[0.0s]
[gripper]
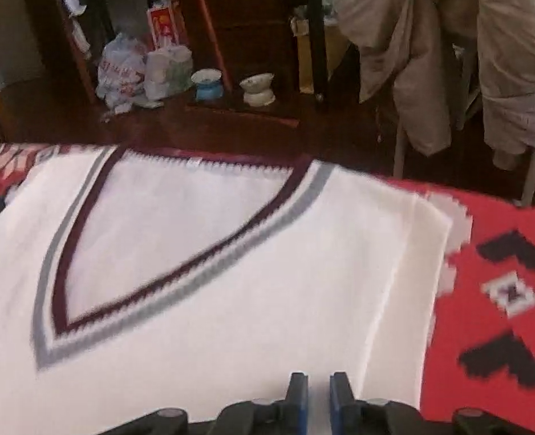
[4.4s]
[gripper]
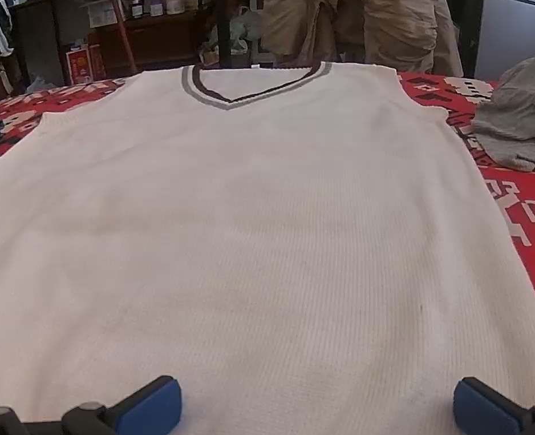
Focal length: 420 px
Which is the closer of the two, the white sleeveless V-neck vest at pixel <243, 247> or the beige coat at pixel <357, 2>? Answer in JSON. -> {"answer": "white sleeveless V-neck vest"}
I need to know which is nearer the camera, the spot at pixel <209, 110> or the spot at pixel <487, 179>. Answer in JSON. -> {"answer": "spot at pixel <487, 179>"}
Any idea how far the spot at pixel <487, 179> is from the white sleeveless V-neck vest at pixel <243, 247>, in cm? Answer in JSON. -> {"answer_cm": 19.5}
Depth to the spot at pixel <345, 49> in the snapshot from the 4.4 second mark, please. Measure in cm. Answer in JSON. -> {"answer_cm": 116.2}
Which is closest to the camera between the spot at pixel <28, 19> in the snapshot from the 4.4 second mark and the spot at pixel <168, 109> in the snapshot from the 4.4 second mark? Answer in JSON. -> {"answer": "spot at pixel <168, 109> in the snapshot from the 4.4 second mark"}
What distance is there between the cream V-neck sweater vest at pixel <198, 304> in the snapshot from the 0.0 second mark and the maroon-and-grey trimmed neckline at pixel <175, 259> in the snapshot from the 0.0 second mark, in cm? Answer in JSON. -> {"answer_cm": 4.2}
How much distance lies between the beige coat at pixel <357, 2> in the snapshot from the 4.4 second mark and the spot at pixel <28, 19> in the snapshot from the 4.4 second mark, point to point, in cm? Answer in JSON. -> {"answer_cm": 194.9}
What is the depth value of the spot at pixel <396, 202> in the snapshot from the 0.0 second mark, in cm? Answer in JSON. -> {"answer_cm": 24.1}
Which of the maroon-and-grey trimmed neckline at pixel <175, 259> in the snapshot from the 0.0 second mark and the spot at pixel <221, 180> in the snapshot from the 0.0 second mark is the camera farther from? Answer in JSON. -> {"answer": "spot at pixel <221, 180> in the snapshot from the 0.0 second mark"}
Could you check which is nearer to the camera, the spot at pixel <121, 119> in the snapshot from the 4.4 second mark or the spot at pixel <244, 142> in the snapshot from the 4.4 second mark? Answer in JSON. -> {"answer": "spot at pixel <244, 142> in the snapshot from the 4.4 second mark"}
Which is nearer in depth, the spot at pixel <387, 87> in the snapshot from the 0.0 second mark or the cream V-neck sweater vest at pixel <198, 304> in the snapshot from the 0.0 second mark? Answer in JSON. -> {"answer": "cream V-neck sweater vest at pixel <198, 304> in the snapshot from the 0.0 second mark"}
